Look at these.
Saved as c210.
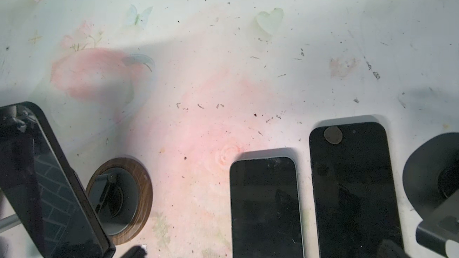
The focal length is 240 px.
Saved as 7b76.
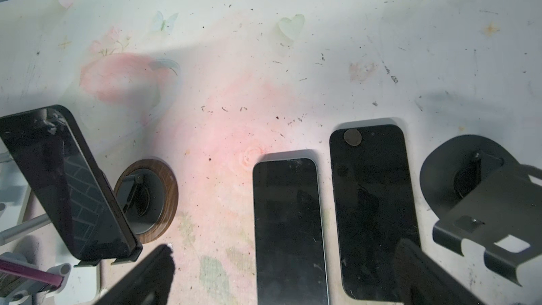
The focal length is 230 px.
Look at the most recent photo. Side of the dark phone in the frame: left.
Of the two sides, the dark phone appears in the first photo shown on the left.
